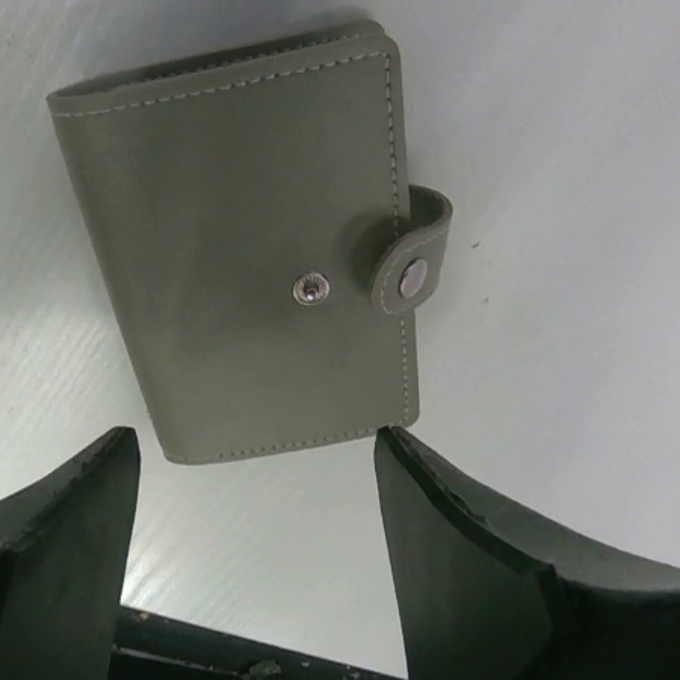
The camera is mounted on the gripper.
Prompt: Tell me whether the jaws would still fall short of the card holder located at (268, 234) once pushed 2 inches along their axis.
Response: No.

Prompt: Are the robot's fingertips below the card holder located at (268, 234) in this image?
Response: Yes.

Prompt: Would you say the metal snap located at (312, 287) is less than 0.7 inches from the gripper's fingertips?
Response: No.

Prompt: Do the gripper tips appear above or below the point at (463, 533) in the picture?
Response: Above.

